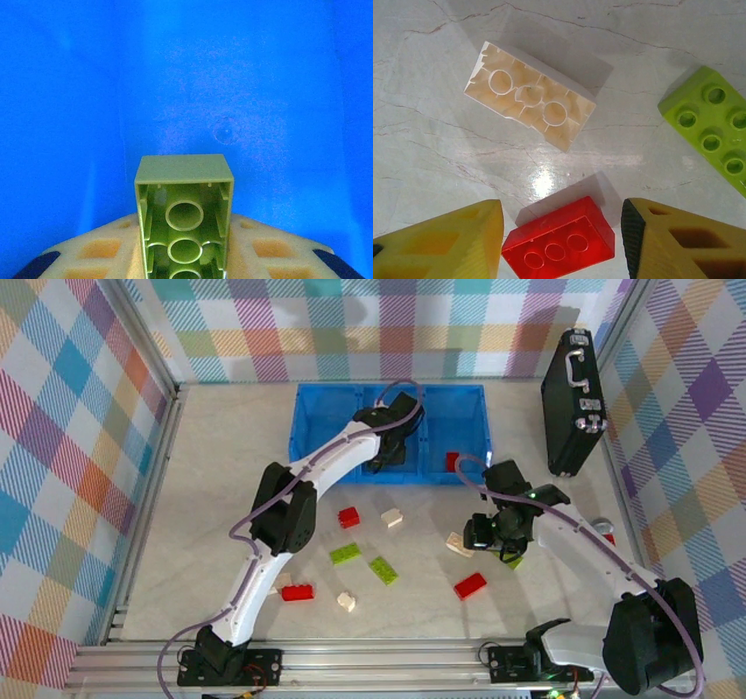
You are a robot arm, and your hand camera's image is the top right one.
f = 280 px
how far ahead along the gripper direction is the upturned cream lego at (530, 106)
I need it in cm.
6.7
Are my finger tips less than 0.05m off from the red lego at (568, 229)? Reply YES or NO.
NO
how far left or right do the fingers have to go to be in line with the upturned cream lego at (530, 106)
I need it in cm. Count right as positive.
-1.7
